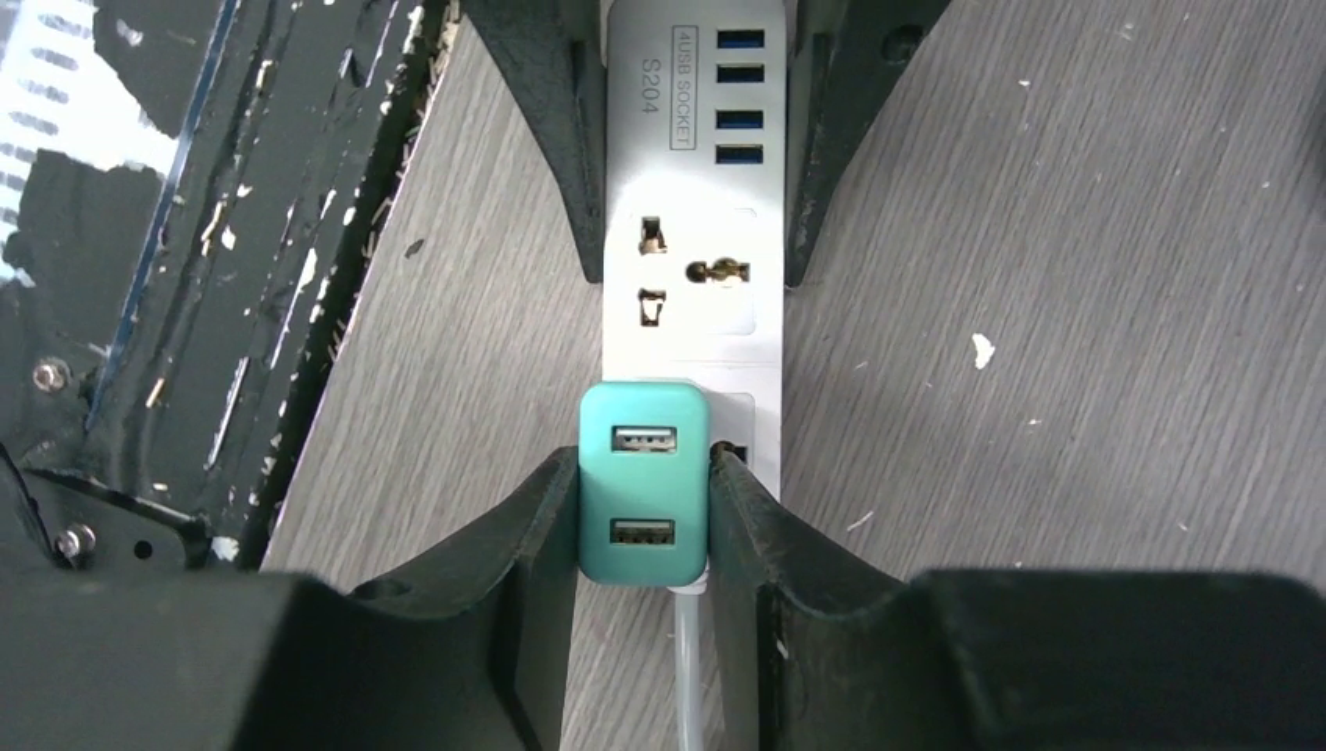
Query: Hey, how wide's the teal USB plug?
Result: 2.4 cm
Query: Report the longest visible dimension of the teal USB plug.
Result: 4.0 cm
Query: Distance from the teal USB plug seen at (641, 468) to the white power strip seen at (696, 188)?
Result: 8.7 cm
